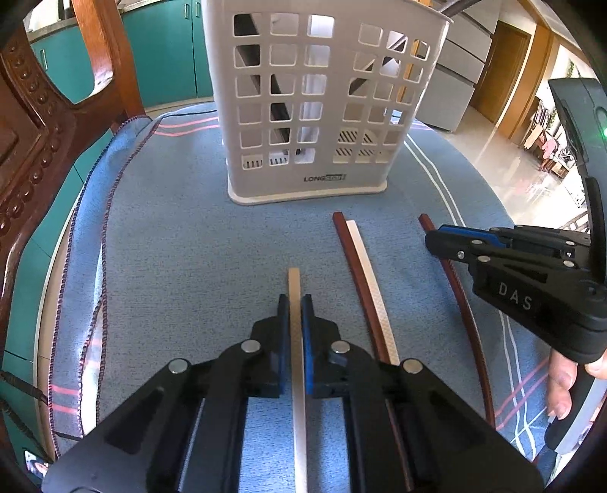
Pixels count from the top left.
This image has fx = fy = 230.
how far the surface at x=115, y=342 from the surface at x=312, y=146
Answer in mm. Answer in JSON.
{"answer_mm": 170}
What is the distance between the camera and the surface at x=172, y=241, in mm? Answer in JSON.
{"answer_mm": 139}
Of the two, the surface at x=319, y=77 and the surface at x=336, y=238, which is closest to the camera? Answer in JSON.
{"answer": "surface at x=319, y=77"}
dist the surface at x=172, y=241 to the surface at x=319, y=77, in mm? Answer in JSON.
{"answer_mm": 132}
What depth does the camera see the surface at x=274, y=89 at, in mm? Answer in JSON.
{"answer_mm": 104}
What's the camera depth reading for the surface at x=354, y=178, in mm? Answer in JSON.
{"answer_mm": 170}
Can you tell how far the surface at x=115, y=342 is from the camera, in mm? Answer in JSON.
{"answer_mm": 97}
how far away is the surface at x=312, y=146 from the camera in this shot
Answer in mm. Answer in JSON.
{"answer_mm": 138}
